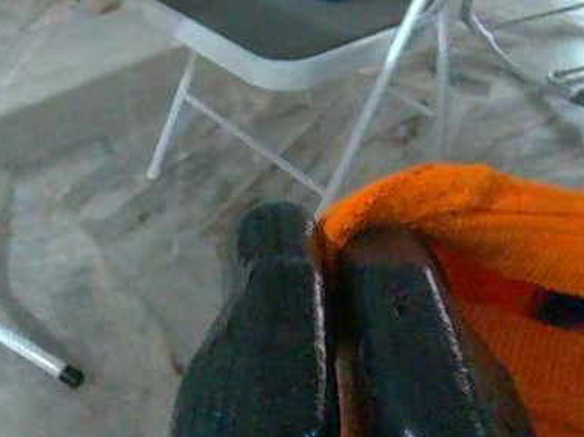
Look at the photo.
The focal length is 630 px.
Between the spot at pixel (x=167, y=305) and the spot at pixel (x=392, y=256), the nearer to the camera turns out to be the spot at pixel (x=392, y=256).
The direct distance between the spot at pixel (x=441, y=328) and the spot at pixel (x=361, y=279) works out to twelve millimetres.
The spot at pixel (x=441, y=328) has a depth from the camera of sixty-five millimetres.
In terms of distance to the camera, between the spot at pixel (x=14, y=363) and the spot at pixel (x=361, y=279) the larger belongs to the spot at pixel (x=14, y=363).
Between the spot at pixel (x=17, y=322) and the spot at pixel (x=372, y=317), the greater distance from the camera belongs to the spot at pixel (x=17, y=322).
